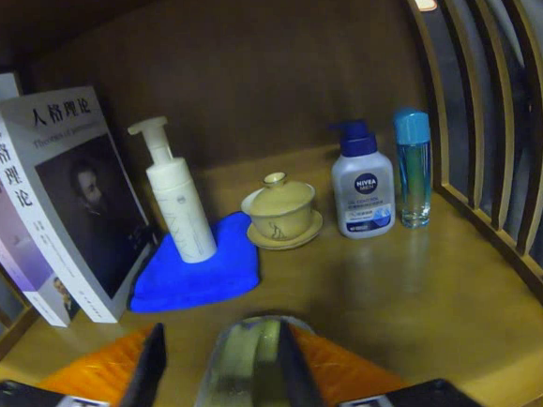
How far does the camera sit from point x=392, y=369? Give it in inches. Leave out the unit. 6.8
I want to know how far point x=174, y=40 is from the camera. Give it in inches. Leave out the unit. 12.2
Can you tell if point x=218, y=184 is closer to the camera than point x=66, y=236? No
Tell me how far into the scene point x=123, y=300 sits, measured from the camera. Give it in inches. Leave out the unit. 11.2
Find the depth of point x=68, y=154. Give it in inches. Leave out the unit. 9.9
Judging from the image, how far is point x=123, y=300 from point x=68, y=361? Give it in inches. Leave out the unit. 4.0
